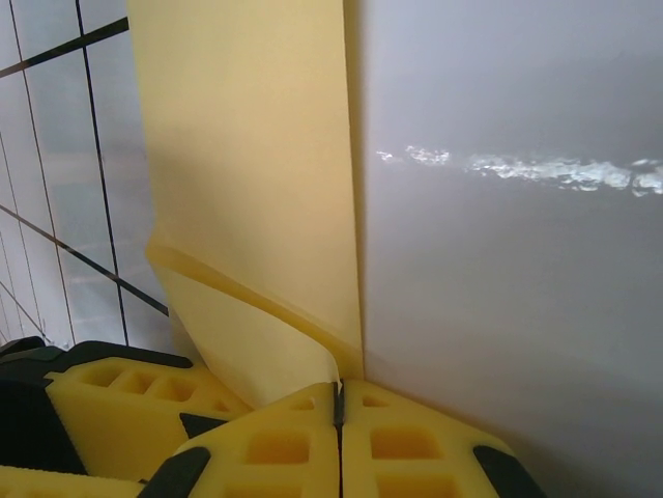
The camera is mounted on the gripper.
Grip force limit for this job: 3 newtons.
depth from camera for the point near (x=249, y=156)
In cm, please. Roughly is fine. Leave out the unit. 10
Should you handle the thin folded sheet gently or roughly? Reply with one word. Gently
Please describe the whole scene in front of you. Your yellow and black gripper fingers are at the bottom of the view, at the edge of a folded pale yellow sheet. To the right is a smooth, glossy whitish surface with a bright streak of reflected light, and to the left is a pale surface with a grid of dark lines.
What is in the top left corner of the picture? It is a pale surface crossed by dark lines that form a grid.
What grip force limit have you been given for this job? The grip force limit is 3 newtons.
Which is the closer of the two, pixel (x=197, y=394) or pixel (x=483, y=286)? pixel (x=483, y=286)
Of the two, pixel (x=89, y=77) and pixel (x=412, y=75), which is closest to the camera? pixel (x=412, y=75)
